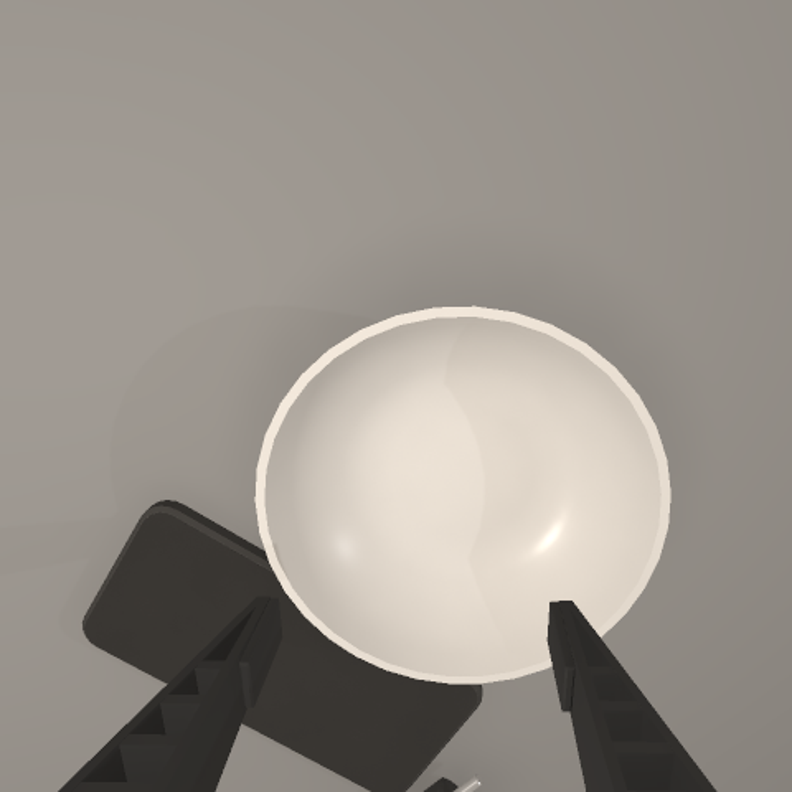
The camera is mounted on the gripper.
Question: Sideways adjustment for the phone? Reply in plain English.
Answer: It's 1.9 inches to the left.

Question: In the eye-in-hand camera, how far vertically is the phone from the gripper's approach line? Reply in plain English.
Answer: I'd say 3.3 inches down.

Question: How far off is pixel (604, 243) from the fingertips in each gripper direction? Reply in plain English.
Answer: Approximately 2.4 inches to the right, 3.4 inches up and 3.2 inches forward.

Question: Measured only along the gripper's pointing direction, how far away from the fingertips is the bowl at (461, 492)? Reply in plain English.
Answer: 3.0 inches or so.

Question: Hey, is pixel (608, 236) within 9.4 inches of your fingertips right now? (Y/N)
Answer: Y

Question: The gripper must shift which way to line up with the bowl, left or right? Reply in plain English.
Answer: Right, I think.

